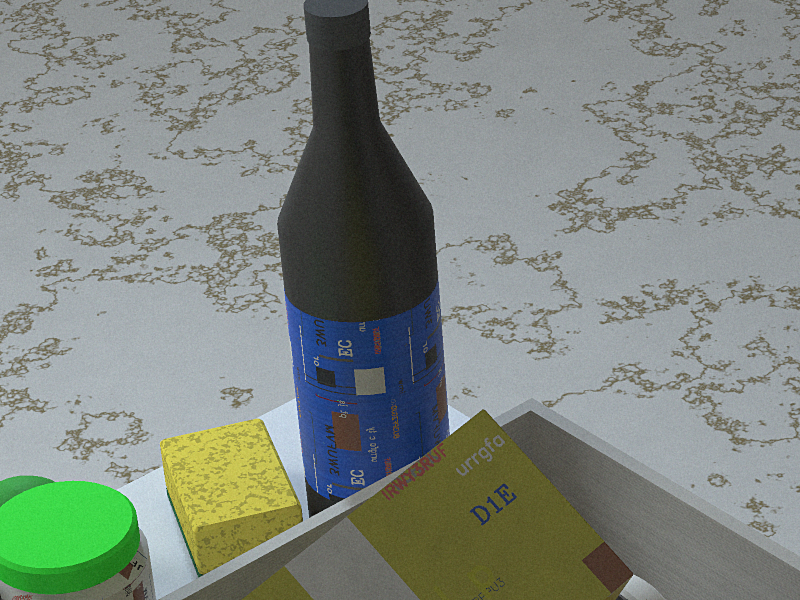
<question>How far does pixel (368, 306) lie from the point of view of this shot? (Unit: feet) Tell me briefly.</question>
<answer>4.2 ft from the camera.</answer>
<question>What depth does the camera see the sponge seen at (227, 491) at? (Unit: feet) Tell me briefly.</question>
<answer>The depth is 4.5 ft.</answer>
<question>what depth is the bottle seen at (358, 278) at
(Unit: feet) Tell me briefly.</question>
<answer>About 4.2 ft from the camera.</answer>
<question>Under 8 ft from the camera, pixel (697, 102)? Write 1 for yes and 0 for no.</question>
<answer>0</answer>
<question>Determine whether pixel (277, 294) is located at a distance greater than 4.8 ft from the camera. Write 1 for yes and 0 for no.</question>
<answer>1</answer>
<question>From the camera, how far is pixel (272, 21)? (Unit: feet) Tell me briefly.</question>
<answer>Approximately 11.6 ft.</answer>
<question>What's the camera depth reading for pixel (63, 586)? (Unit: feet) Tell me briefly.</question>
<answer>Roughly 4.0 ft from the viewpoint.</answer>
